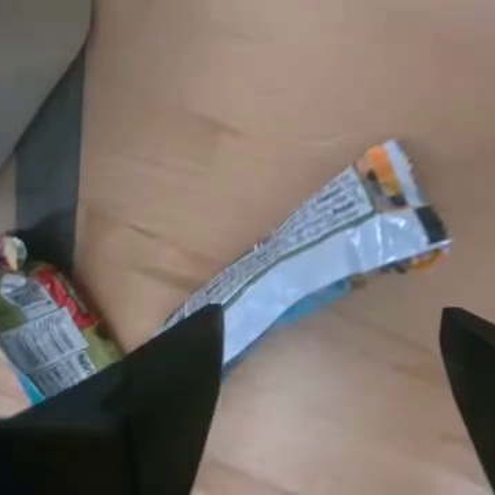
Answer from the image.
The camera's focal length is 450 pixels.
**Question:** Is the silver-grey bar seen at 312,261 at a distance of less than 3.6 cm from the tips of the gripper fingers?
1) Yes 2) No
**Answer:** 1

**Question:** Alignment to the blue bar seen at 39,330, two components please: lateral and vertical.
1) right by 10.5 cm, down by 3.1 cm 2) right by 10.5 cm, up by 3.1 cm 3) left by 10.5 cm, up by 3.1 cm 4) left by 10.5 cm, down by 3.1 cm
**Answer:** 4

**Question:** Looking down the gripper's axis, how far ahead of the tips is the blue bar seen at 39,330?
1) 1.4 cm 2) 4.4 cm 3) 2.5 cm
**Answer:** 2

